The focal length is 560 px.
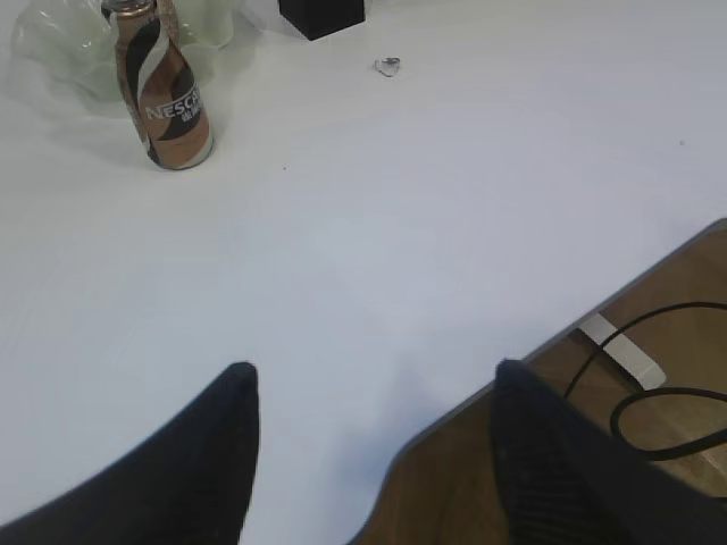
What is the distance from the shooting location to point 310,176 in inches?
18.87

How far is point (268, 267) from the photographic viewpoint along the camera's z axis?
1.380ft

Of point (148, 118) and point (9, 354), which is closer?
point (9, 354)

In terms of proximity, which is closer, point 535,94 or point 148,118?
point 148,118

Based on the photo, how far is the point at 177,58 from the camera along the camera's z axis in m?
0.426

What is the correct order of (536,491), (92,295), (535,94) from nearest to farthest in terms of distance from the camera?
(536,491), (92,295), (535,94)

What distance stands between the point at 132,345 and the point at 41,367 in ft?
0.191

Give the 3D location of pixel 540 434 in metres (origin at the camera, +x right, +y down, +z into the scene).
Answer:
(0.028, 0.029, 0.090)

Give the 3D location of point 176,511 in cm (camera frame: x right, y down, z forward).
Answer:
(-2.5, 3.4, 7.4)

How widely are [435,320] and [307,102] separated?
26.7 cm

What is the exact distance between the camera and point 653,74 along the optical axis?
1.832 feet

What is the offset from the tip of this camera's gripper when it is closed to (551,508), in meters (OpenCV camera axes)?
(0.026, 0.007, -0.034)

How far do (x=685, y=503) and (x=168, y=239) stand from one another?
41.9 cm

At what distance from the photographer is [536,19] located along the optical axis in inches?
24.48

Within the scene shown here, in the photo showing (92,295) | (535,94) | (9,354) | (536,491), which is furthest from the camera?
(535,94)

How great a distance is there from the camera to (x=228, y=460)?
0.323ft

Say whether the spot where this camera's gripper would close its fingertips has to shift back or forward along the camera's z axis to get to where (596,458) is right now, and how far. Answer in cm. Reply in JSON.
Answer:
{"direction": "back", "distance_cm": 4.0}

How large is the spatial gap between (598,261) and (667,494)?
375 millimetres

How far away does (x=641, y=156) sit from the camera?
0.488 meters

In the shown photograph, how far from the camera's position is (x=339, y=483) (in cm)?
32.6

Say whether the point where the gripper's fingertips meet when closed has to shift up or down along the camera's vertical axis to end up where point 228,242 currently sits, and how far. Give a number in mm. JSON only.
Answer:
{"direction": "up", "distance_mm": 41}

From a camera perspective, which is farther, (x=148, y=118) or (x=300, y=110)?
(x=300, y=110)

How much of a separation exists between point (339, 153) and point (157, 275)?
0.186m

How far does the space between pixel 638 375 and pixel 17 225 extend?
1031 millimetres

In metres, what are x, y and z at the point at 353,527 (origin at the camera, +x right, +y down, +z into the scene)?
(-0.006, 0.152, 0.313)

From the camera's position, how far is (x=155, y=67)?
1.356ft

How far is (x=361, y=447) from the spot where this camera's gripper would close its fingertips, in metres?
0.234
